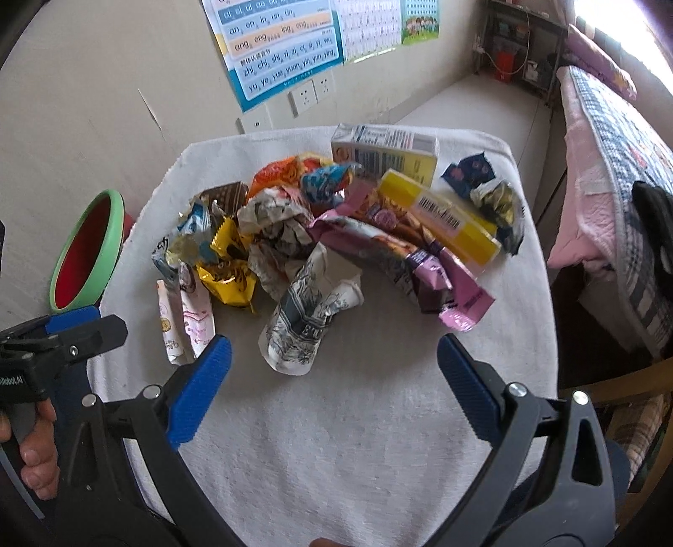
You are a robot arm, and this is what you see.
The distance from the white cloth-covered table located at column 358, row 442 to the crumpled printed paper located at column 307, row 320 is 10.4cm.
Between the spot at pixel column 401, row 171 and the white cloth-covered table located at column 358, row 442, the nearer to the camera turns out to be the white cloth-covered table located at column 358, row 442.
The gold wrapper located at column 229, row 269 and the spot at pixel column 237, row 170 sit about 17.9cm from each other.
Taking depth into account, the spot at pixel column 493, row 391 and the spot at pixel column 382, row 48 are 108.2cm apart.
Of the pair the spot at pixel column 482, row 349 and the gold wrapper located at column 229, row 269, the one farther out is the gold wrapper located at column 229, row 269.
Along the camera's viewing axis, the spot at pixel column 237, row 170 is 32.7cm out.
